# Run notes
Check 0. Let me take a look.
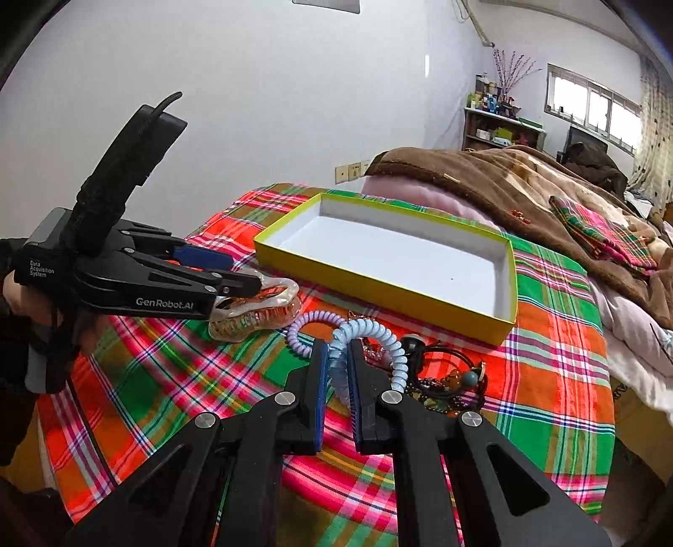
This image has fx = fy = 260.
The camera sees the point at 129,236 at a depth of 0.14 m.
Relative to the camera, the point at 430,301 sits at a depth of 0.20 m.
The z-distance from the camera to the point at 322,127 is 1.04 m.
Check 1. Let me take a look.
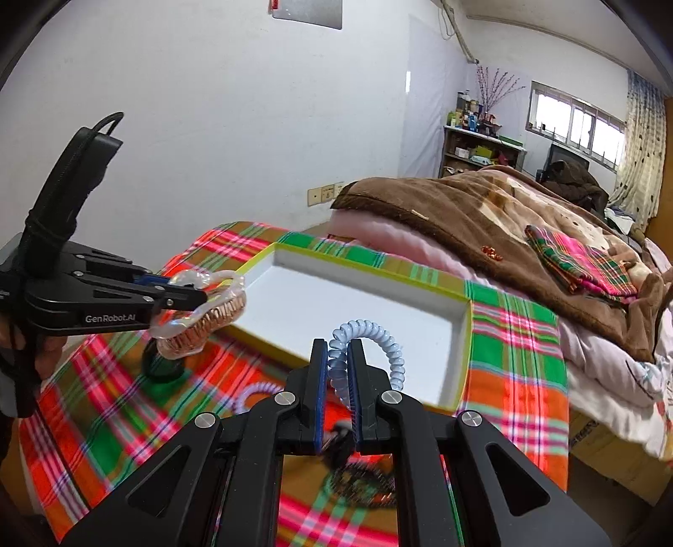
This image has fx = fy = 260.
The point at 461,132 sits 1.80 m from the camera.
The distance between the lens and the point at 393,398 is 0.07 m.
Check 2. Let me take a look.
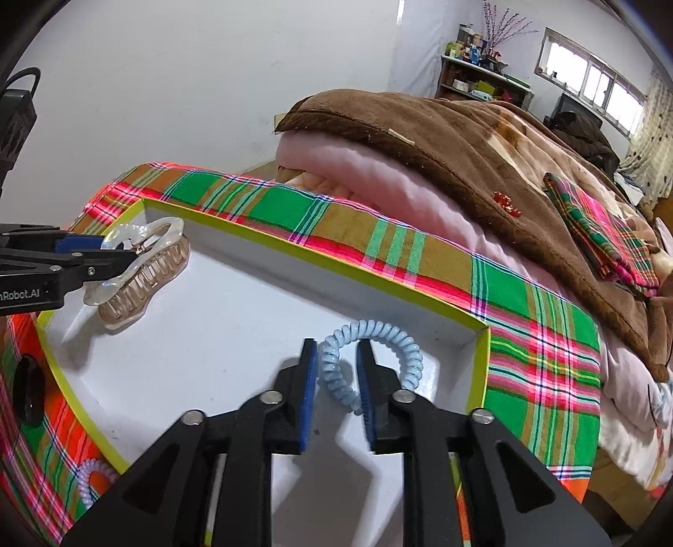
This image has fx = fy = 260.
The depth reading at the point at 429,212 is 0.29 m.
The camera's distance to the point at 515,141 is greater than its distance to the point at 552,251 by 0.21 m.
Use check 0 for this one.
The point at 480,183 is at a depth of 0.50 m.
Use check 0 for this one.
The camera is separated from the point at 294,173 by 1.09 m.
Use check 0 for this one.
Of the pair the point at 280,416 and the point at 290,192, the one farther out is the point at 290,192.
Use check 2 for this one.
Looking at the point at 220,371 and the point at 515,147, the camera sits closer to the point at 220,371.
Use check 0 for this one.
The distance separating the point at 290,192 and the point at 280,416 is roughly 0.45 m.
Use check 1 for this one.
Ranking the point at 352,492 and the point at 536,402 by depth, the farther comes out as the point at 536,402.
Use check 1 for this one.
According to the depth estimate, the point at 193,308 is 0.17 m from the camera.
